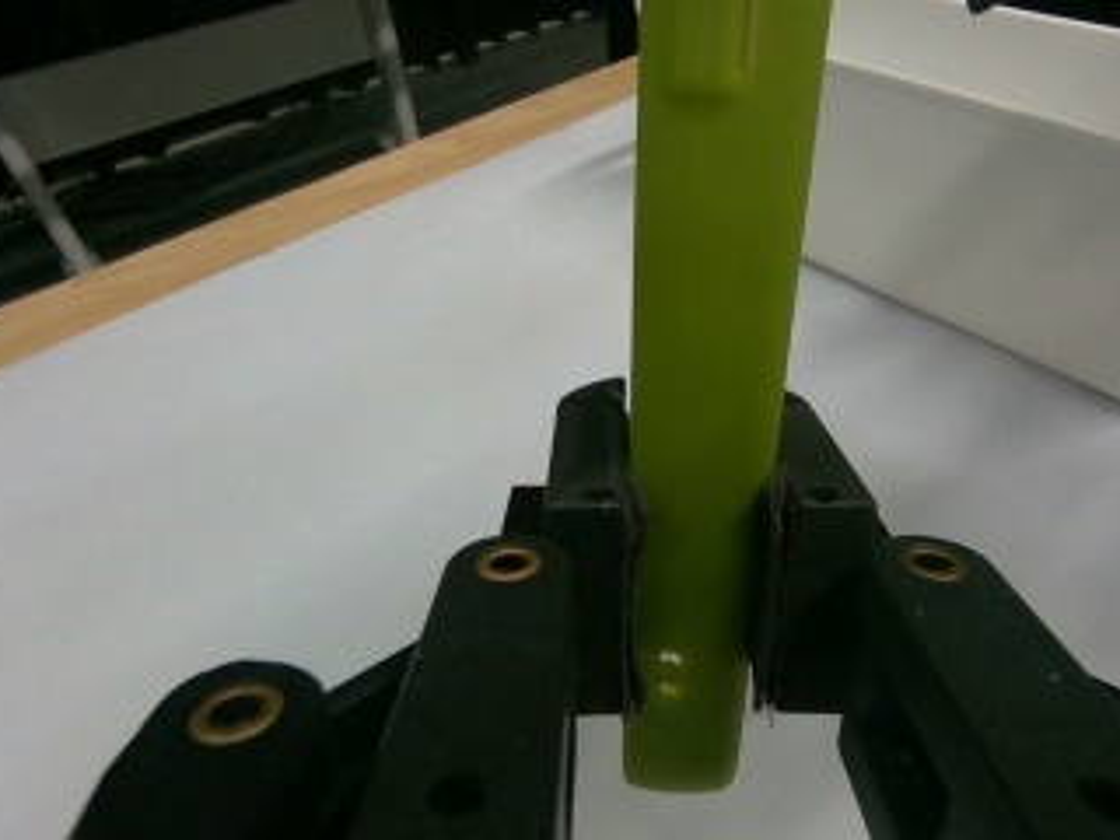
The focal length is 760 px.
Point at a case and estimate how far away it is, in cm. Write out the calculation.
Position in the image: (722, 351)
Edges: (631, 382), (780, 400)
Size in the image = sqrt((780 - 631)**2 + (400 - 382)**2) = 150 px
True size ~ 1.6 cm
Distance = focal length * true size / size in the image = 760 * 1.6 / 150 = 8.1 cm
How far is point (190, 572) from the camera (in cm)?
24.9
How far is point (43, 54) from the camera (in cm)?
139.5
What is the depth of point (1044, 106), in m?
0.325
